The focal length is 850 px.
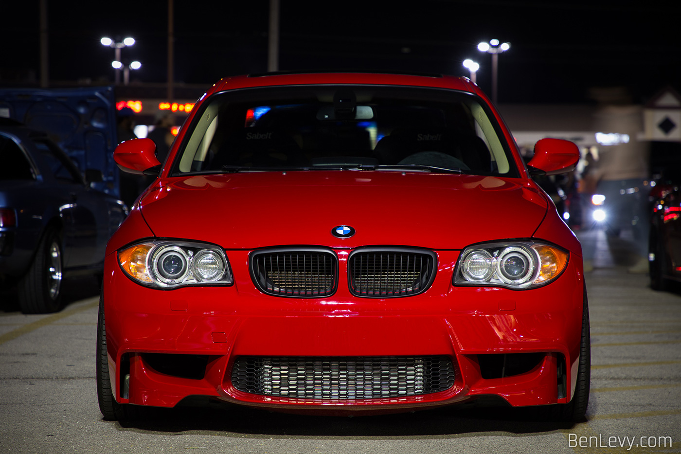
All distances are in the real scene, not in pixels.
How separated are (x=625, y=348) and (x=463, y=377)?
3.06 metres

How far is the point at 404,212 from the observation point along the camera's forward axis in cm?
347

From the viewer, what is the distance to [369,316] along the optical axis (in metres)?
3.19

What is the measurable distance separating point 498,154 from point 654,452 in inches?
68.9

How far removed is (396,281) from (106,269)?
118 centimetres

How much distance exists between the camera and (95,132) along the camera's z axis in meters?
10.5

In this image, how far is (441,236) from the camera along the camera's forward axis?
11.0ft

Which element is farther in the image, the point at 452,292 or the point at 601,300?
the point at 601,300

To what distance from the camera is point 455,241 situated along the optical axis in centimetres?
333

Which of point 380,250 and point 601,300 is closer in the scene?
point 380,250

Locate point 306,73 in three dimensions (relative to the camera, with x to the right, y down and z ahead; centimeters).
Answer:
(-20, -92, 504)

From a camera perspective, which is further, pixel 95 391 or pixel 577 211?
pixel 577 211

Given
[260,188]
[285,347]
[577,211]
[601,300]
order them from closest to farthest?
1. [285,347]
2. [260,188]
3. [601,300]
4. [577,211]

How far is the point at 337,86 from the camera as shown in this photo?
4.85 metres

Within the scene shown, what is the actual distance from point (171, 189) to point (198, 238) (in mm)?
612

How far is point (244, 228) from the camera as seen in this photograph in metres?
3.37

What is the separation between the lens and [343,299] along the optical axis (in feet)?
10.6

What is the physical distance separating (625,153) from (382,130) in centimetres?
1561

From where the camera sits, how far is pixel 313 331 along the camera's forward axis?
3.18m

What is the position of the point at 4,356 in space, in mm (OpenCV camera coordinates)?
(-2165, 837, 5453)

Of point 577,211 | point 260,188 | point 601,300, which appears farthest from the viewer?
point 577,211

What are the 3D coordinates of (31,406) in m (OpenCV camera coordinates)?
(-1.51, 0.88, 4.14)

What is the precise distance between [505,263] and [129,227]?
1.54m
